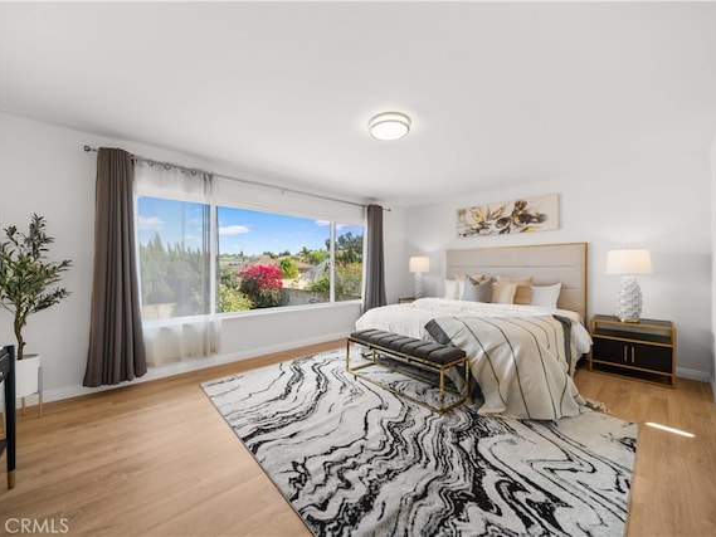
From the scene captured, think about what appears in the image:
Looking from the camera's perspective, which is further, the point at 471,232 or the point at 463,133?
the point at 471,232

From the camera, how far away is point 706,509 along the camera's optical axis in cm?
151

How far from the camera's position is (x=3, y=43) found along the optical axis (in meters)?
1.72

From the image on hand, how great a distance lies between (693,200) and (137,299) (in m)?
5.86

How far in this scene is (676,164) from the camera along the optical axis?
336cm

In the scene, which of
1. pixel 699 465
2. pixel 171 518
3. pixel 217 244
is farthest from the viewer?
pixel 217 244

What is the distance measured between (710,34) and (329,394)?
3473 mm

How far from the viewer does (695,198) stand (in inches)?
129

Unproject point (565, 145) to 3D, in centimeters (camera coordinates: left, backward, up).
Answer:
(-209, -309, 124)

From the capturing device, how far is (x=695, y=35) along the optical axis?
1644mm

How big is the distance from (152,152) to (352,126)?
2.18 m

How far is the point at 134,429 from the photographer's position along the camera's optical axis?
7.49ft

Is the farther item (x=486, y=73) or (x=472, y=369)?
(x=472, y=369)

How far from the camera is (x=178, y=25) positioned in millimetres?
1596

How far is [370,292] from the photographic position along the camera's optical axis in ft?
17.7

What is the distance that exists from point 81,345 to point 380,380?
2.88 meters

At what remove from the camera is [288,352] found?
4.26 metres

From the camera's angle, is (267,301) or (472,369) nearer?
(472,369)

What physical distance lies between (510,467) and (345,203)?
414 cm

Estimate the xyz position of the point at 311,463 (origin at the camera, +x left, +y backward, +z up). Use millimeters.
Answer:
(286, -1878, -1195)

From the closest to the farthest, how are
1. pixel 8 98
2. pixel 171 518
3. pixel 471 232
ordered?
pixel 171 518, pixel 8 98, pixel 471 232

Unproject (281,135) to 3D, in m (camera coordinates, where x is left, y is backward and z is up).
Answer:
(0.72, -2.87, 1.25)

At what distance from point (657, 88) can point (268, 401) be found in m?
3.81
